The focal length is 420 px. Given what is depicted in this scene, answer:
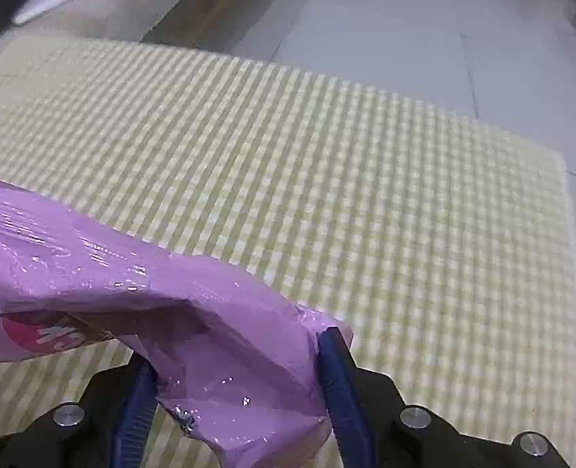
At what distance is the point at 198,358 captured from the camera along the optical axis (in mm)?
97

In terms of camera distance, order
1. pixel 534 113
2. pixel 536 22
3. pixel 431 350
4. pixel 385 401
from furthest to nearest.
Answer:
pixel 536 22 → pixel 534 113 → pixel 431 350 → pixel 385 401

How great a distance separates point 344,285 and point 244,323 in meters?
0.125

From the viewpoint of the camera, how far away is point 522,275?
0.229 metres

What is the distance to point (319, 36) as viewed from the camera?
119.3 cm

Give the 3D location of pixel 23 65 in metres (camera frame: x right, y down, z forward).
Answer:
(-0.245, -0.161, 0.311)

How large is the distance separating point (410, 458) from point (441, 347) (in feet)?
0.467

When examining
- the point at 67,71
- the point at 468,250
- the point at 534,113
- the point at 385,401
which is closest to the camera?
the point at 385,401

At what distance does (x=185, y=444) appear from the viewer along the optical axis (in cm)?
16.3

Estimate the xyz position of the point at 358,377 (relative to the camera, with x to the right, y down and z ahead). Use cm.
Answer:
(1.7, 3.4, 9.4)

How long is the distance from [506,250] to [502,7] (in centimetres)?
195.7

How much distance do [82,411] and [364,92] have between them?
296 mm

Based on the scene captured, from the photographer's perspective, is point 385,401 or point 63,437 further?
point 385,401

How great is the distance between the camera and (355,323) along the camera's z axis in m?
0.204

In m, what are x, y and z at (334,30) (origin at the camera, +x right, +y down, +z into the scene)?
(0.163, -0.651, 1.223)

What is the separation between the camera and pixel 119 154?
253 millimetres

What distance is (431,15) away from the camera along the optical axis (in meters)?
1.387

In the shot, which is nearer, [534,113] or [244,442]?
[244,442]

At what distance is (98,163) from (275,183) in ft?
0.381

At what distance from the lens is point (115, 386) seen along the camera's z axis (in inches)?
3.31

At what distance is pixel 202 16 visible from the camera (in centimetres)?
80.5

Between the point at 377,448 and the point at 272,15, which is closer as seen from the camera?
the point at 377,448

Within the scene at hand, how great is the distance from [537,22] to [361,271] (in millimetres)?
2076
